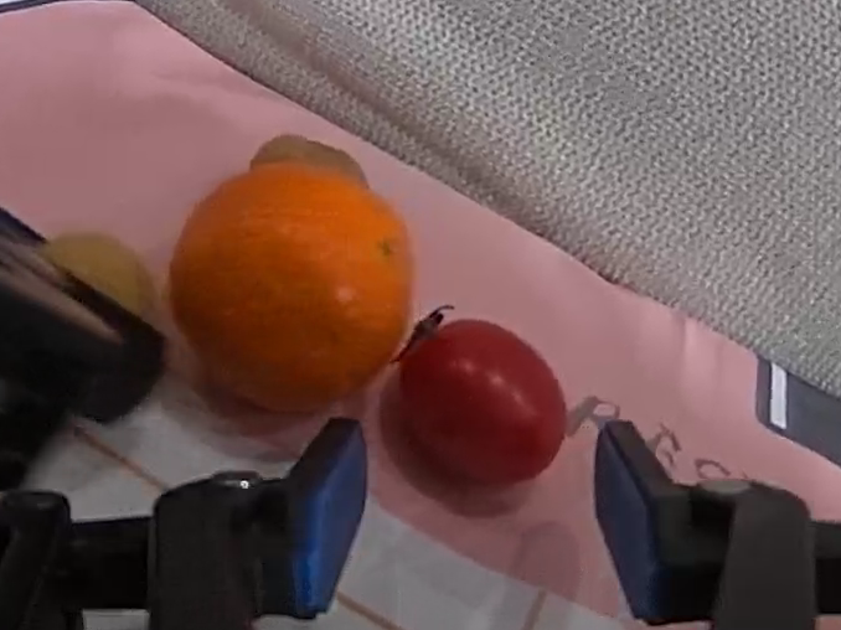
Question: If the robot must leave behind whichever item appears nearer the bottom of the photo, which of the red fruit @ (479, 396) or the orange @ (290, 293) does it take?
Answer: the orange

Question: Which side of the red fruit @ (479, 396) is the midpoint between the red fruit @ (479, 396) and the orange @ (290, 293), right or left?
Answer: left

